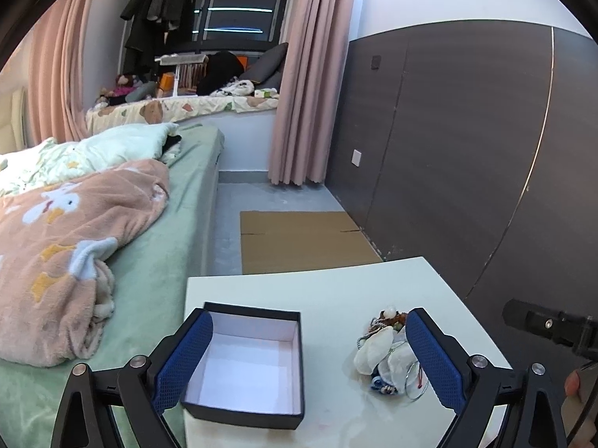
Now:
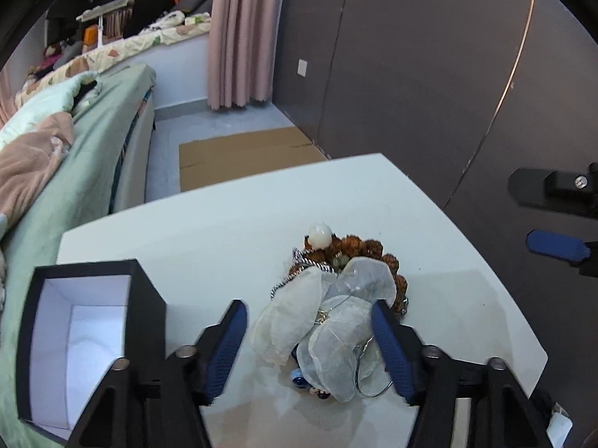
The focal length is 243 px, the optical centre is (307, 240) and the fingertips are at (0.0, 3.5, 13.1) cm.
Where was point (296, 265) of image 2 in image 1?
[375, 326]
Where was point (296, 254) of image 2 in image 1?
[374, 321]
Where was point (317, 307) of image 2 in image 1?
[390, 345]
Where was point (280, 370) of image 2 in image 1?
[362, 382]
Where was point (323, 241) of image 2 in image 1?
[392, 314]
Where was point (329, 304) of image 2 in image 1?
[394, 345]
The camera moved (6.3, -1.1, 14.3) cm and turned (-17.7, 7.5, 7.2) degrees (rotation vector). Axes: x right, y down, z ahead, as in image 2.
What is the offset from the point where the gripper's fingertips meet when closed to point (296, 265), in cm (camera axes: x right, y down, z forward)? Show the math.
Match in image 1: (375, 326)
Lens distortion: too large to triangulate
Depth ≈ 17.1 cm
Right of the camera = (x - centre x) * depth / focal length = (296 - 307) * 17.1 / 243 = -0.8 cm
Down from the camera = (y - centre y) * depth / focal length = (265 - 240) * 17.1 / 243 = 1.8 cm
Offset = (right, down, depth) - fingertips = (-0.8, 1.8, 17.1) - (0.0, 3.5, 13.1) = (-0.8, -1.7, 4.0) cm
Between the fingers? no
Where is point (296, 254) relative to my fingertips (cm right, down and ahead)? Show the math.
Match in image 1: (374, 321)
Lens distortion: too large to triangulate
Depth ≈ 17.6 cm
Right of the camera = (x - centre x) * depth / focal length = (296 - 307) * 17.6 / 243 = -0.8 cm
Down from the camera = (y - centre y) * depth / focal length = (254 - 240) * 17.6 / 243 = 1.0 cm
Offset = (right, down, depth) - fingertips = (-0.8, 1.0, 17.6) - (0.0, 3.5, 13.1) = (-0.8, -2.5, 4.5) cm
Between the fingers? no
